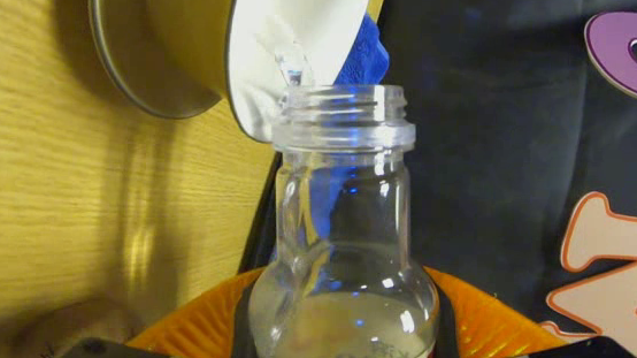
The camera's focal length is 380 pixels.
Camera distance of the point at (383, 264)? Around 0.110 m.
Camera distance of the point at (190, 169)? Around 0.202 m.
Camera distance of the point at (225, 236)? Around 0.275 m.
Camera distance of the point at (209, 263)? Around 0.262 m.
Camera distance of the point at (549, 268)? Around 0.432 m.
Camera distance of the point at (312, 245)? Around 0.110 m.
